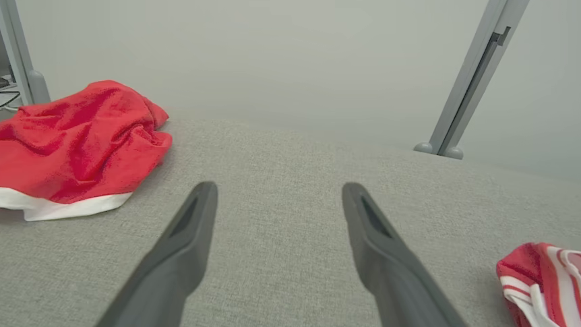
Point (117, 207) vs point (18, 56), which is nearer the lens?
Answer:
point (117, 207)
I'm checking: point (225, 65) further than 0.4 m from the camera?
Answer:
yes
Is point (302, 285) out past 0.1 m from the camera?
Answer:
yes
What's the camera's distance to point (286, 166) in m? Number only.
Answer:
0.373
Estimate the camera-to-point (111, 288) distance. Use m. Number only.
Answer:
0.227
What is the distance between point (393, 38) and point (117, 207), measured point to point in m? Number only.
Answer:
0.562
